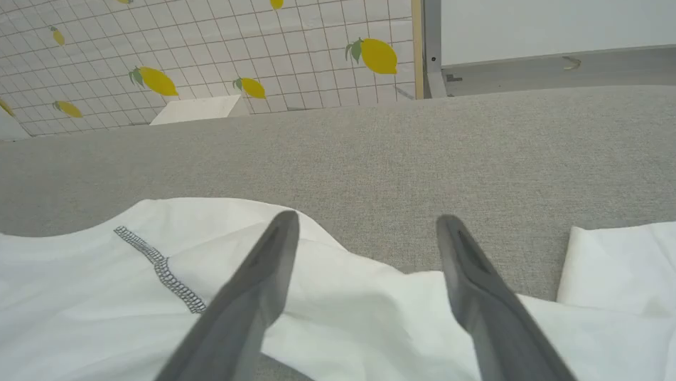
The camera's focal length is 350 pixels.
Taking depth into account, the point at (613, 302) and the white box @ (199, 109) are 943mm apart.
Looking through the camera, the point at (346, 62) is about 833mm away.
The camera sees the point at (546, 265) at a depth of 196mm.
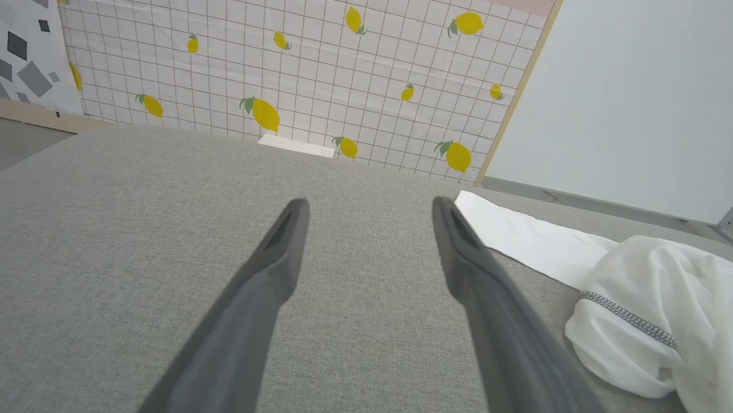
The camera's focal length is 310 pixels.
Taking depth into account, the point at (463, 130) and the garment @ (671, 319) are 751mm apart.
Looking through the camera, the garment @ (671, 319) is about 210mm away.
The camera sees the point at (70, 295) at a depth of 189mm.
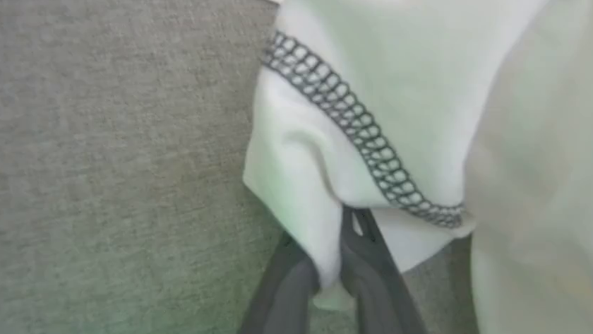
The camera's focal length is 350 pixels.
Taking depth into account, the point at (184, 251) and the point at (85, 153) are 36mm apart.
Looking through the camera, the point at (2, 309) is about 80mm away.
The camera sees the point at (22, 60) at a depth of 94mm.
